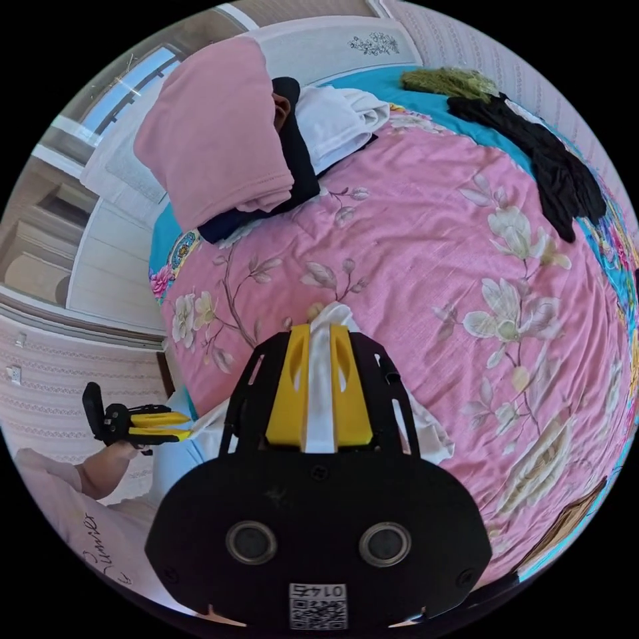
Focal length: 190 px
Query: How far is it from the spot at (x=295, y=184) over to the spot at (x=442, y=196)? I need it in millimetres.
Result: Roughly 248 millimeters in a straight line.
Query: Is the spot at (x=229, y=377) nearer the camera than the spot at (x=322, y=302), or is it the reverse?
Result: The spot at (x=322, y=302) is closer.
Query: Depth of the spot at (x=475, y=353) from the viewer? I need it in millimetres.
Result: Somewhere near 198 millimeters.
